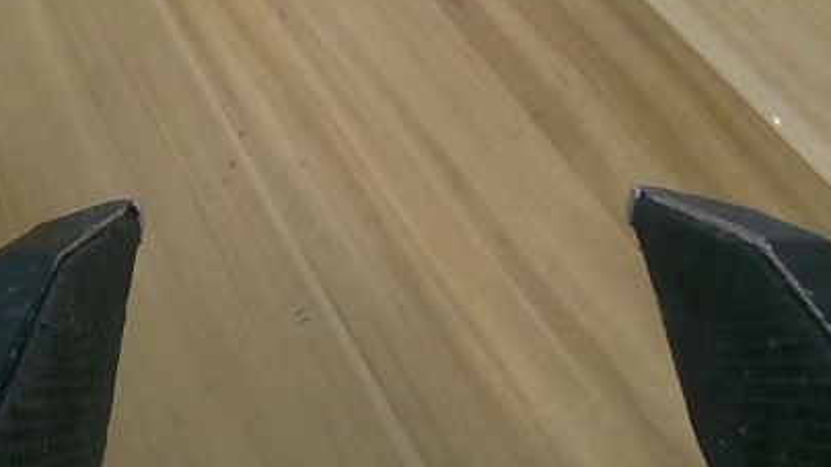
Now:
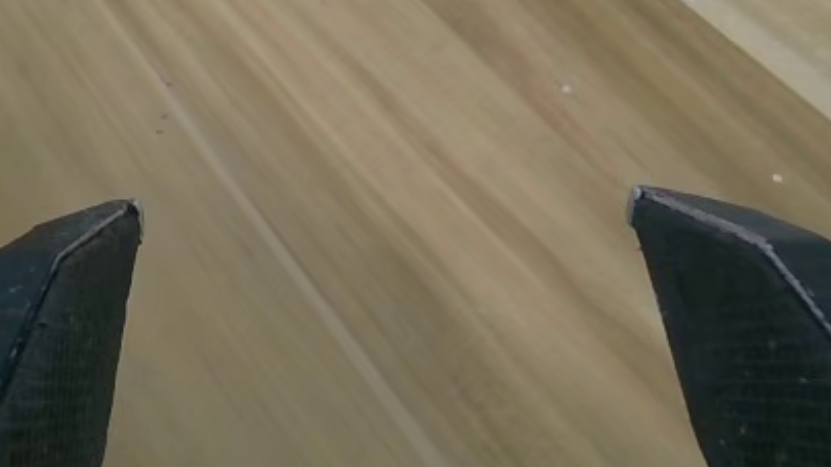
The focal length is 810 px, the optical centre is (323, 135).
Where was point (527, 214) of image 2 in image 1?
[593, 322]
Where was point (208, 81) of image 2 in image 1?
[281, 137]
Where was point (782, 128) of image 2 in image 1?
out of view
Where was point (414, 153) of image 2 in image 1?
[483, 241]
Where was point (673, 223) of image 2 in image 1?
on the gripper
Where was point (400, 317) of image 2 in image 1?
[451, 410]
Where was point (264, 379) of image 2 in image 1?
[304, 453]
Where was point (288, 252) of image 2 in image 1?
[344, 324]
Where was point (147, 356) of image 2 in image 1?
[186, 411]
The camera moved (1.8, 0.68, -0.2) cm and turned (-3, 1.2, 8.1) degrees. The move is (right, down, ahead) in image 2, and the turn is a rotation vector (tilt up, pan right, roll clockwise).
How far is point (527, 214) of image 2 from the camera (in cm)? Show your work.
Match in image 1: (593, 322)
Lens distortion: small
With the camera's turn undone = (593, 322) rotated by (3, -1.2, -8.1) degrees = (592, 239)
Shift in x = 592 - 527 = 65 px
Pixels from centre = 592 - 323 = 269 px
Depth = (focal length * move right - pixels from centre * move ahead) / shift = (810 * 1.8 - 269 * (-0.2)) / 65 = (1458 - (-53.8)) / 65 = 1511.8 / 65 = 23.3 cm
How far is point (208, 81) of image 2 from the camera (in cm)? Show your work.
Match in image 1: (281, 137)
Lens distortion: small
With the camera's turn undone = (281, 137) rotated by (3, -1.2, -8.1) degrees = (262, 102)
Shift in x = 262 - 208 = 54 px
Pixels from centre = 262 - 323 = -61 px
Depth = (focal length * move right - pixels from centre * move ahead) / shift = (810 * 1.8 - (-61) * (-0.2)) / 54 = (1458 - 12.2) / 54 = 1445.8 / 54 = 26.8 cm
